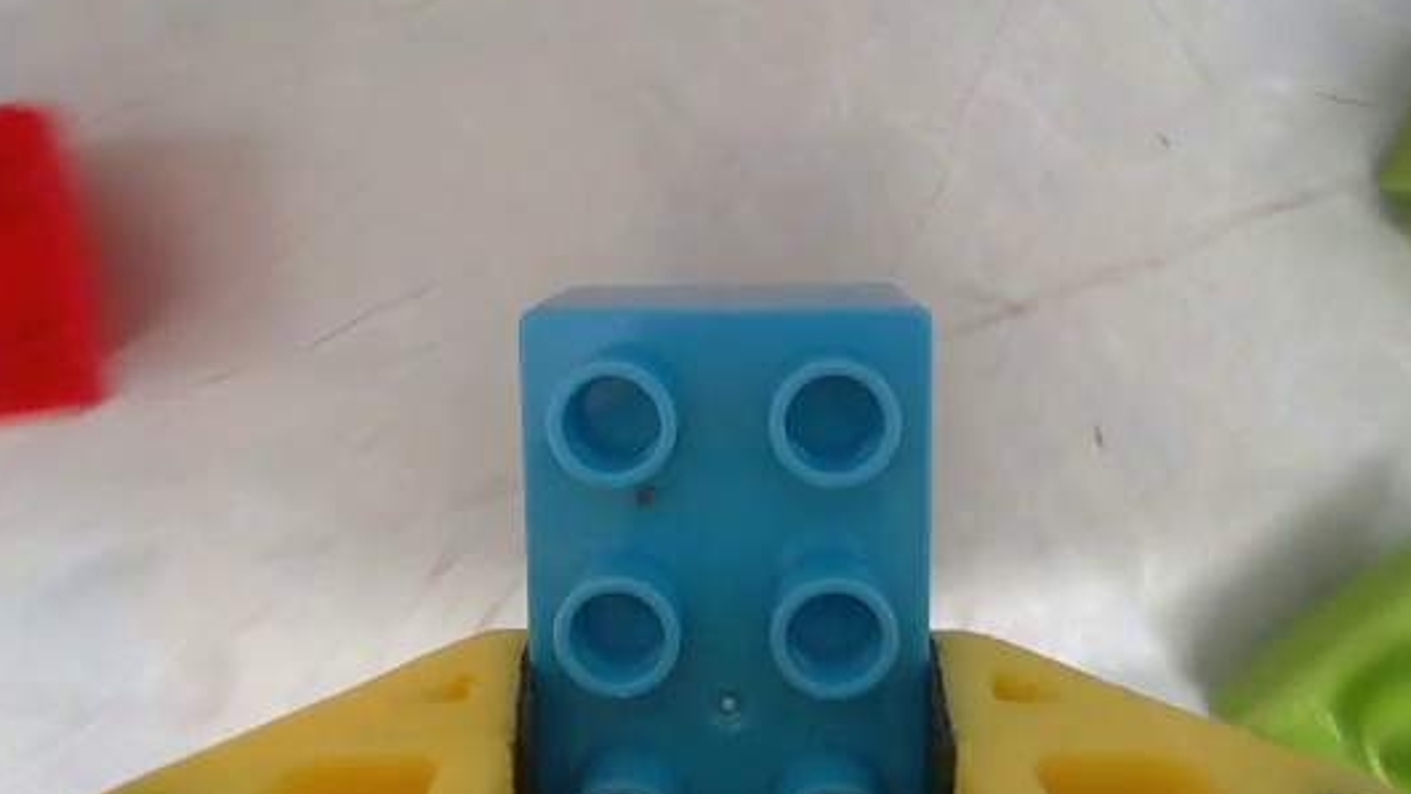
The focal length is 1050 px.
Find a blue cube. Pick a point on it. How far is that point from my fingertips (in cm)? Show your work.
Where the fingertips would meet: pixel (733, 697), depth ~ 9.3 cm
Blue cube: pixel (725, 443), depth ~ 7.8 cm
Ahead = object depth - fingertip depth = 7.8 - 9.3 = -1.5 cm
Right of the fingertips ~ -0.1 cm
Down from the fingertips ~ -2.5 cm
Distance = sqrt(ahead**2 + right**2 + down**2) = sqrt((-1.5)**2 + (-0.1)**2 + (-2.5)**2) = 2.9 cm
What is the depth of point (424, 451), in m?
0.129
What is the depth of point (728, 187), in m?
0.125
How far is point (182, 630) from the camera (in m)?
0.133
